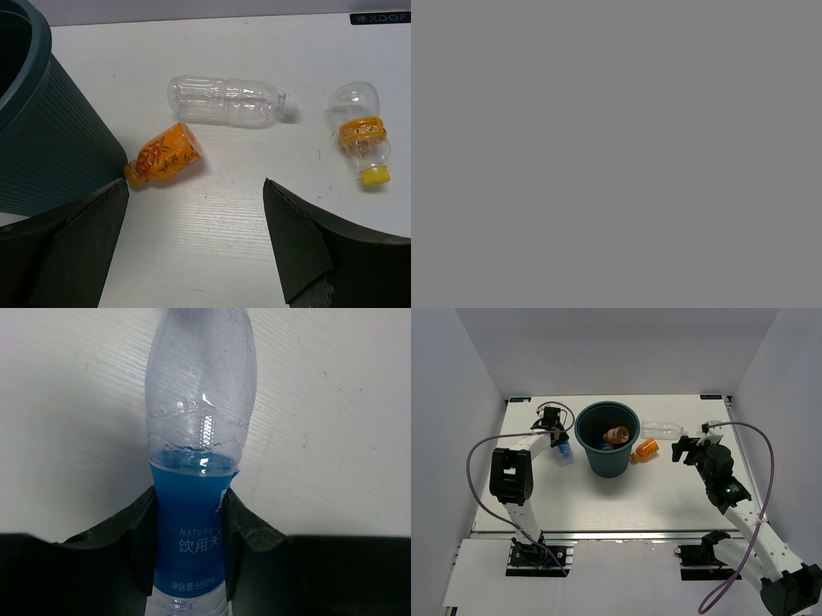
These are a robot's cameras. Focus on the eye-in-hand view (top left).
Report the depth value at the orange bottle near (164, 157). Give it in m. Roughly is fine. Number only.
0.35
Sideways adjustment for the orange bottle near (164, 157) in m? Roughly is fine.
left: 0.05
